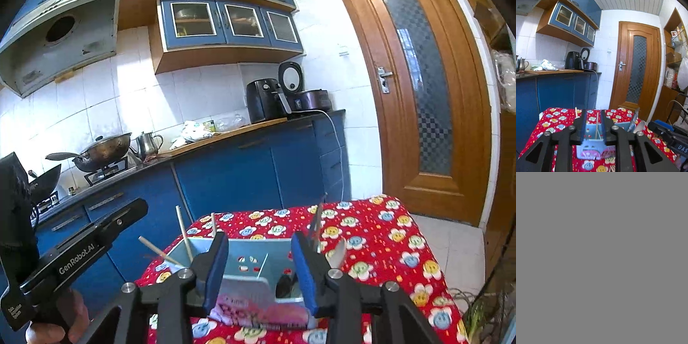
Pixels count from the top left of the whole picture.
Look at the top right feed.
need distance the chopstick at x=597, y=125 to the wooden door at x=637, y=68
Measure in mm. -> 1376 millimeters
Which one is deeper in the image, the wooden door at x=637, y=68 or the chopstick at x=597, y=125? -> the wooden door
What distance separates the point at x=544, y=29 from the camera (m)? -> 0.61 meters
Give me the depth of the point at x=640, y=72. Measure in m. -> 1.35 meters
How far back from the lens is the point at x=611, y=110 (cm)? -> 54 centimeters
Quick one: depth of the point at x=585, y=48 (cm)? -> 141 centimeters
